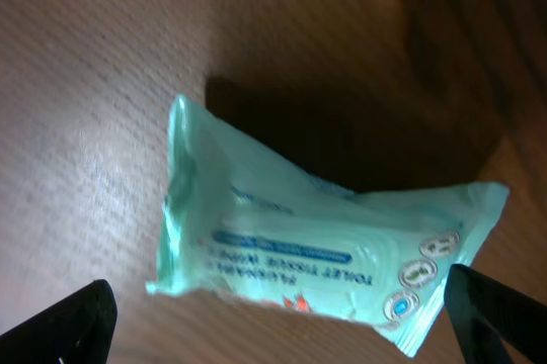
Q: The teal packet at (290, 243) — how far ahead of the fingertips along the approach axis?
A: Roughly 1.6 centimeters ahead of the tips.
